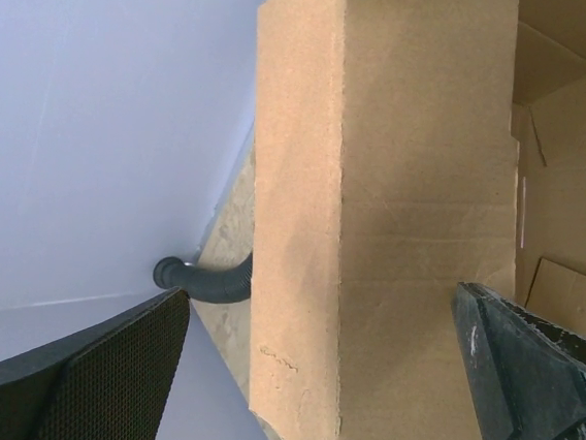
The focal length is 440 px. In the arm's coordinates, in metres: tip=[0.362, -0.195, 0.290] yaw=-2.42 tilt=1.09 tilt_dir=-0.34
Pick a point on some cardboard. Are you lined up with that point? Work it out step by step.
Cardboard: pixel (571, 296)
Going straight down, the gripper lands at: (327, 290)
Offset right in the image: about 0.000 m
Offset up in the image: about -0.028 m
Image right, in the arm's axes = (cos(yaw), sin(yaw)) = (cos(-2.42), sin(-2.42)) = (-0.751, -0.661)
Image up, in the arm's axes = (-sin(yaw), cos(yaw)) = (0.661, -0.751)
Move = offset right * image right + offset up * image up = 0.000 * (-0.751, -0.661) + (-0.028) * (0.661, -0.751) = (-0.019, 0.021) m
Goal = tip + move = (0.362, -0.195) + (-0.019, 0.021) = (0.343, -0.174) m
Distance to move = sqrt((-0.019)^2 + 0.021^2) = 0.028 m
Lined up (within 0.02 m)? 0.028 >= 0.02, so no
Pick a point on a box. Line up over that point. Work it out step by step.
Box: pixel (455, 154)
Going straight down, the gripper lands at: (327, 290)
Offset right in the image: about 0.032 m
Offset up in the image: about 0.046 m
Image right, in the arm's axes = (cos(yaw), sin(yaw)) = (cos(-2.42), sin(-2.42)) = (-0.751, -0.661)
Image up, in the arm's axes = (-sin(yaw), cos(yaw)) = (0.661, -0.751)
Move = offset right * image right + offset up * image up = 0.032 * (-0.751, -0.661) + 0.046 * (0.661, -0.751) = (0.006, -0.056) m
Goal = tip + move = (0.362, -0.195) + (0.006, -0.056) = (0.368, -0.251) m
Distance to move = sqrt(0.006^2 + (-0.056)^2) = 0.056 m
Lined up already (within 0.02 m)? 0.056 >= 0.02, so no
